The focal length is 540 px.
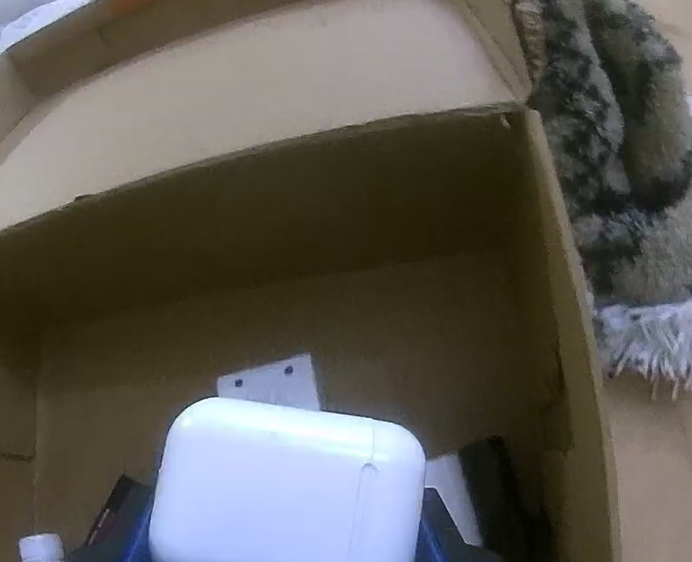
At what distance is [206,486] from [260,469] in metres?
0.011

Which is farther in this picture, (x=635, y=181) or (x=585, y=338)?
(x=635, y=181)

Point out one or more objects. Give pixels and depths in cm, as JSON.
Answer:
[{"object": "white earbud case", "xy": [289, 505], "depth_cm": 9.0}]

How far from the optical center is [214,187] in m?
0.182

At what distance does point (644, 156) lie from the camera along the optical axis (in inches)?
10.33

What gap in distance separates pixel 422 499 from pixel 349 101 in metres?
0.130

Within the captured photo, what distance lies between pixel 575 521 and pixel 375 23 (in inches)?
8.43

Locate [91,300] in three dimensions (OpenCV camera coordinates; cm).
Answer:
(-13.4, 0.7, 26.0)

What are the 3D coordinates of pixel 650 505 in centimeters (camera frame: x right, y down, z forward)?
(13.9, 9.2, 19.5)

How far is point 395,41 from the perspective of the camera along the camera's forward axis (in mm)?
204

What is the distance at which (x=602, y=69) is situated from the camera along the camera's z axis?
0.252 m

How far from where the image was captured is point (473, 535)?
0.598 feet

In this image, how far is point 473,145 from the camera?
0.170 metres

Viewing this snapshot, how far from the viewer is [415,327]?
9.50 inches

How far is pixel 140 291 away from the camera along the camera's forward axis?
0.257 metres

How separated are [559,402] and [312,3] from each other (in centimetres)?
23.6

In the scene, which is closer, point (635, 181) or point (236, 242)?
point (236, 242)
